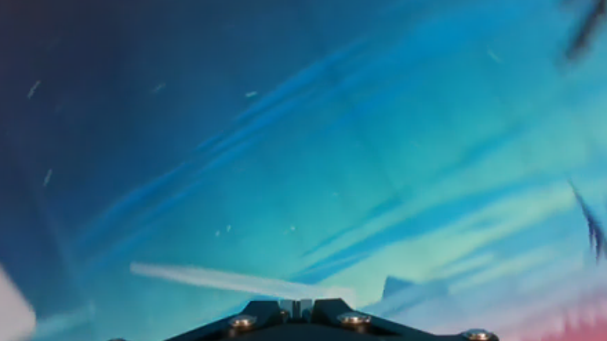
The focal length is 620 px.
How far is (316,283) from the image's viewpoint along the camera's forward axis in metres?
0.42

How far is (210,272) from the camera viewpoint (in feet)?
1.38

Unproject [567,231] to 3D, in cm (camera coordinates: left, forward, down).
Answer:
(-17.2, 41.0, 3.9)

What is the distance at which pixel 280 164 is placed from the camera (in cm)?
41.7

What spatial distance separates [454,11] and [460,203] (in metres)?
0.13

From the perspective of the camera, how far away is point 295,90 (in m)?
0.41

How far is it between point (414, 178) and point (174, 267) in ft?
0.56

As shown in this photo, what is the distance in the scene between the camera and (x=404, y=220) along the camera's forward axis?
414mm

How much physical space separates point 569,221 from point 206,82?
256 millimetres

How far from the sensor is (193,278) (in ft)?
1.38

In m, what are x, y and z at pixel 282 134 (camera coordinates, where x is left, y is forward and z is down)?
(0.014, 0.416, -0.024)

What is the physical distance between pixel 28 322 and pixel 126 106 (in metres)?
0.15

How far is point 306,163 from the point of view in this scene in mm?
416

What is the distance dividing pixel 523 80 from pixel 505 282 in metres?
0.13

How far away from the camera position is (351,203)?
41.5 centimetres

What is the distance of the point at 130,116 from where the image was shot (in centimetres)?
42.1

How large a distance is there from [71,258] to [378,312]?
210 mm

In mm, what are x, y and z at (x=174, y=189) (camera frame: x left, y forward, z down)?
(87, 420, 13)
